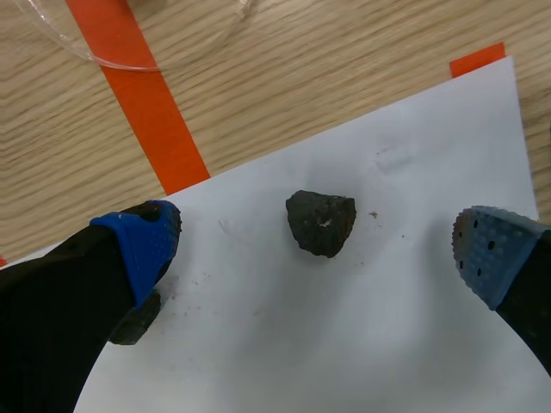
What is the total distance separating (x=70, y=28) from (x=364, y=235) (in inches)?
5.43

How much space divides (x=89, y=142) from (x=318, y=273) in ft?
0.36

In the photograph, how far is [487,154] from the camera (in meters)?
0.13

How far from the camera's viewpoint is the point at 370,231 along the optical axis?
143 millimetres

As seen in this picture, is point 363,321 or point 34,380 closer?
point 34,380

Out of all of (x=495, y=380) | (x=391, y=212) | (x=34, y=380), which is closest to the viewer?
(x=34, y=380)

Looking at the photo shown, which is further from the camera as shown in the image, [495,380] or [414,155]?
[495,380]

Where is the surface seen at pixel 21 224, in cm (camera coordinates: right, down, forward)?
(-11.2, 0.5, 14.6)

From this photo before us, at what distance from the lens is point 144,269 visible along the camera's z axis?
0.10 meters

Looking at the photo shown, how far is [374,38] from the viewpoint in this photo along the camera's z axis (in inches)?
4.79

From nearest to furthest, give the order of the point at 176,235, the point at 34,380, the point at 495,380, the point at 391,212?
the point at 34,380
the point at 176,235
the point at 391,212
the point at 495,380

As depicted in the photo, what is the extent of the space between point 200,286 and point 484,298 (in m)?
0.11

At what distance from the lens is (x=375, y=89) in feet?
0.41

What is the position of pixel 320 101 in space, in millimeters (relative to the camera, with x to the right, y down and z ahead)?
(16, -42, 129)

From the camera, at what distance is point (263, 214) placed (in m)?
0.14

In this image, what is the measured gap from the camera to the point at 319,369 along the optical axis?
0.16 metres

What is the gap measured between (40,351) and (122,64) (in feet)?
0.34

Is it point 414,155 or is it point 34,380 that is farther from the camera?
point 414,155

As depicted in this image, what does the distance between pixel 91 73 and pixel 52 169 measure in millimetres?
43

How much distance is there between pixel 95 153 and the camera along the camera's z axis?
13.6 centimetres

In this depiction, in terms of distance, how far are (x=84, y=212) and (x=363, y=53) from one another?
13.0cm

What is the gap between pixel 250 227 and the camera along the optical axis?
0.470ft

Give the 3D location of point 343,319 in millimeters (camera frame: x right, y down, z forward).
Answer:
(29, 49, 155)
